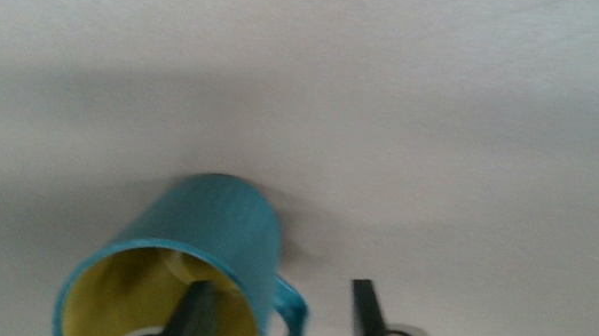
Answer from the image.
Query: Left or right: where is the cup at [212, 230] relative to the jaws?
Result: I'd say left.
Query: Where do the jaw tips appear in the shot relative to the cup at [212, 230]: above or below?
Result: The jaw tips appear below the cup at [212, 230] in the shot.
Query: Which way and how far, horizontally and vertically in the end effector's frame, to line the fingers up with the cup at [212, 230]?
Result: It's 1.1 inches left and 0.8 inches up in the gripper's frame.
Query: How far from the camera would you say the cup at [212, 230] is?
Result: Roughly 7.0 inches.
